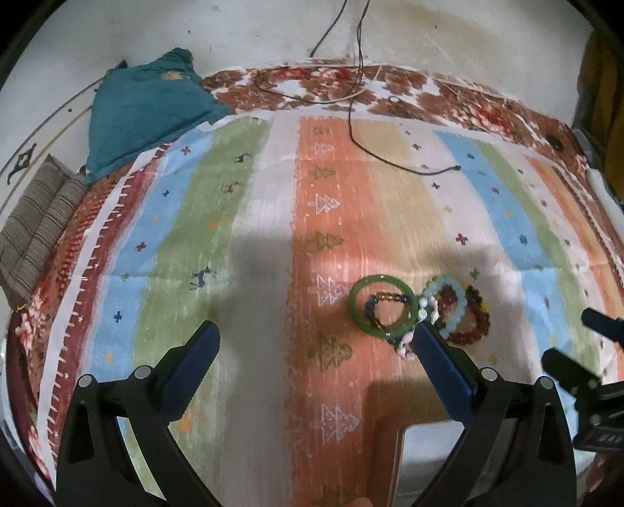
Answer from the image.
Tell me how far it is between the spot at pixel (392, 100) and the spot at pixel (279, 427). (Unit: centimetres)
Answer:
73.6 cm
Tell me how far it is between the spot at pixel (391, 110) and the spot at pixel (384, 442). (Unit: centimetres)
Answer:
66.7 cm
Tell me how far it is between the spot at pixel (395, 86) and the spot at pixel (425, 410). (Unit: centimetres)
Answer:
79.2 cm
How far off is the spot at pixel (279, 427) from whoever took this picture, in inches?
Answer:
6.7 in
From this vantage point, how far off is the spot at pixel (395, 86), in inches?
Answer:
22.5 in
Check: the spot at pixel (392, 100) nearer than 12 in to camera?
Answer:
nope
